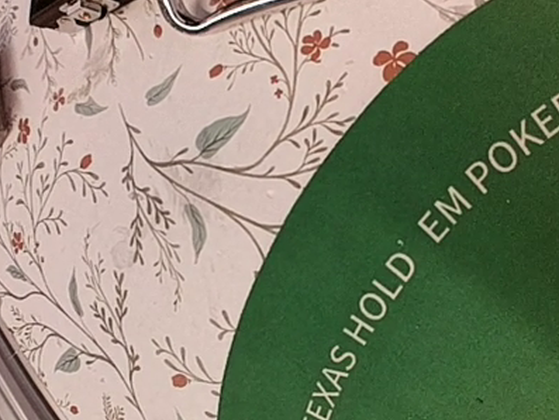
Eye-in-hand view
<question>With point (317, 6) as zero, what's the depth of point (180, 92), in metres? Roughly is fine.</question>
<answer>0.04 m</answer>
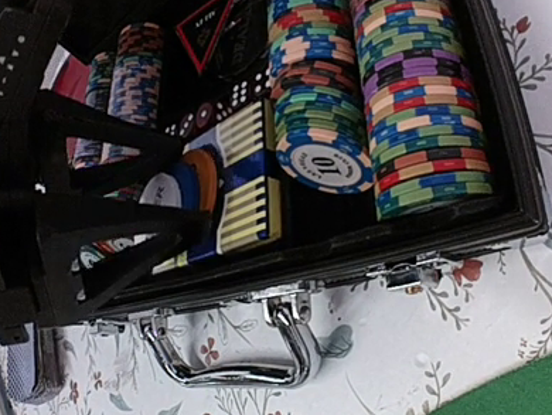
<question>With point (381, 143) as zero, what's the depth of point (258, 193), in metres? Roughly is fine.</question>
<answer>0.05 m</answer>
